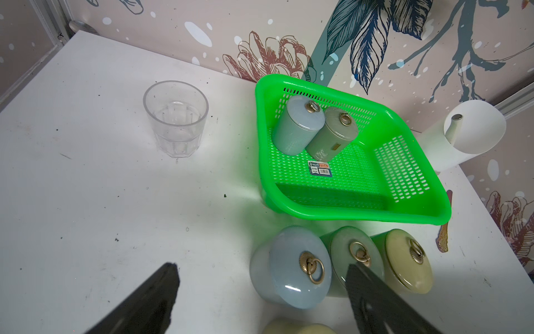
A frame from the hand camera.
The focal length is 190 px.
<question>Wider than 3.4 cm? I mean the pale blue-grey tea canister at (301, 122).
A: No B: Yes</question>
<answer>B: Yes</answer>
<question>At what distance from the camera does the green basket appear?
A: 91.9 cm B: 43.1 cm C: 195.9 cm</question>
<answer>B: 43.1 cm</answer>
<question>Tell me the actual length of the pale blue-grey tea canister at (301, 122).
A: 10.6 cm B: 18.8 cm</question>
<answer>A: 10.6 cm</answer>
<question>Determine the distance from the green basket at (382, 184) to the sage-green canister at (338, 132).
A: 19.6 cm B: 11.8 cm</question>
<answer>A: 19.6 cm</answer>
